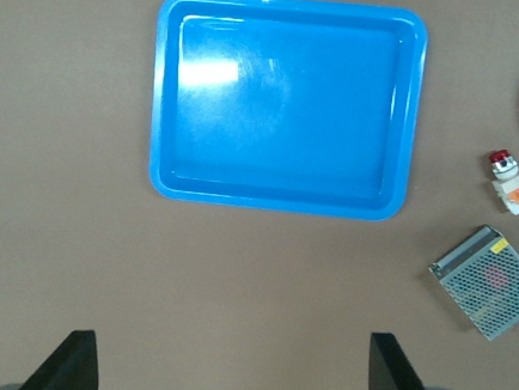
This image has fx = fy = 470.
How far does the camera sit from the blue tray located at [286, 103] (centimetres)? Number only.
60.8
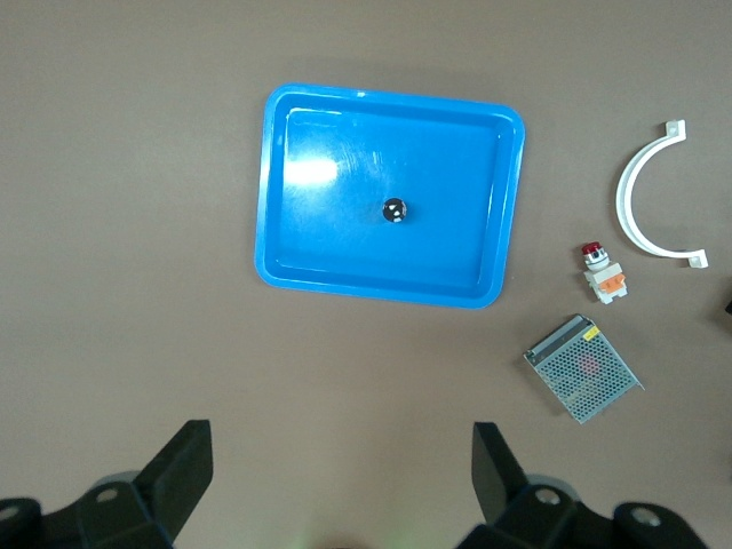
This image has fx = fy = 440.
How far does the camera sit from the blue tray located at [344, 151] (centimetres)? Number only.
59.3
